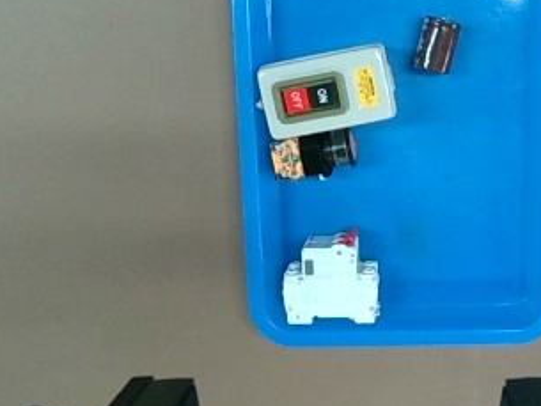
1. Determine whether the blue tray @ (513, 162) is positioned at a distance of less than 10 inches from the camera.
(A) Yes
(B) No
(B)
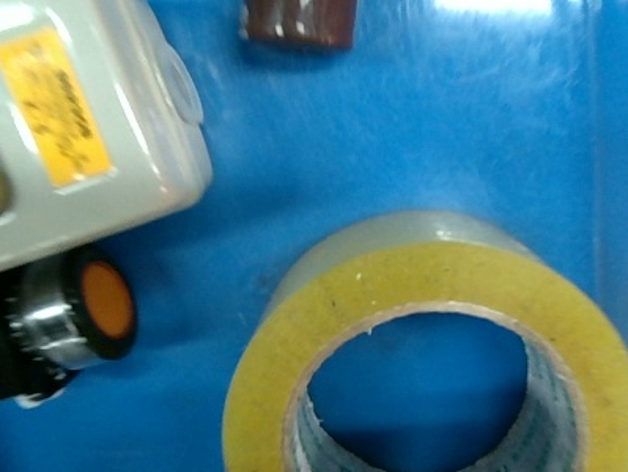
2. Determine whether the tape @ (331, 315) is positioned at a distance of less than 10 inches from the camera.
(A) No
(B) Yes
(B)
